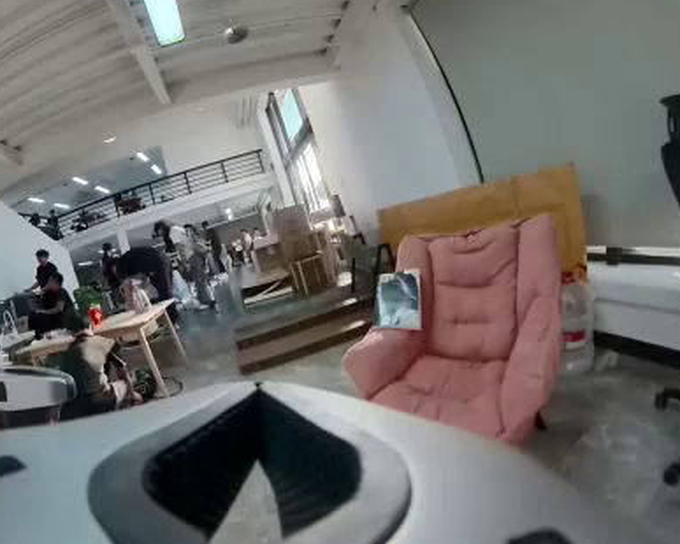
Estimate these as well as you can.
How far is the book seen at column 403, row 302 away from pixel column 366, row 250?
approximately 141.6 cm
Pixel column 99, row 65 vs pixel column 378, row 64, which is nearer the lens?
pixel column 99, row 65
the depth at pixel column 130, row 23?
approximately 93.6 cm
